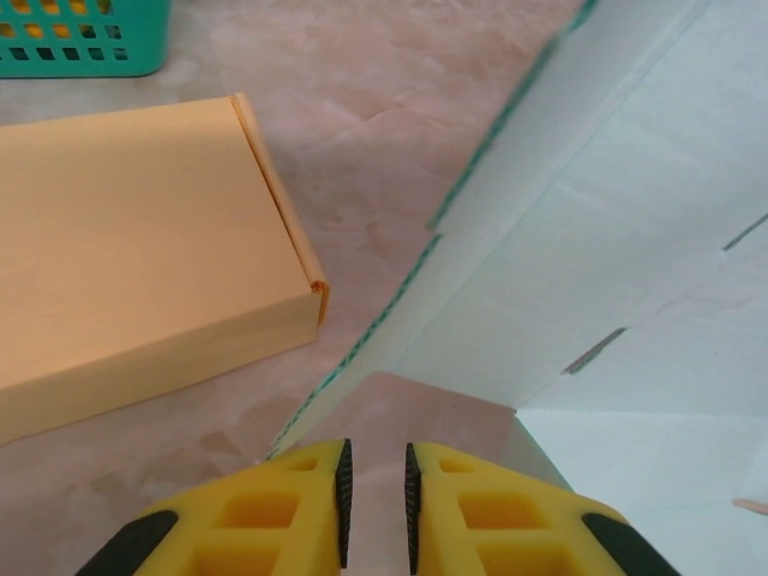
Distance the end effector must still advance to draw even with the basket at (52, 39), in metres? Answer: 0.171
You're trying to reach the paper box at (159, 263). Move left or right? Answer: left
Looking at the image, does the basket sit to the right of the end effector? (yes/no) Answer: No.
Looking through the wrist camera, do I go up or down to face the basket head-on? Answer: up
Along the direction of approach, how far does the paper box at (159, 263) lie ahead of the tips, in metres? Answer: 0.075
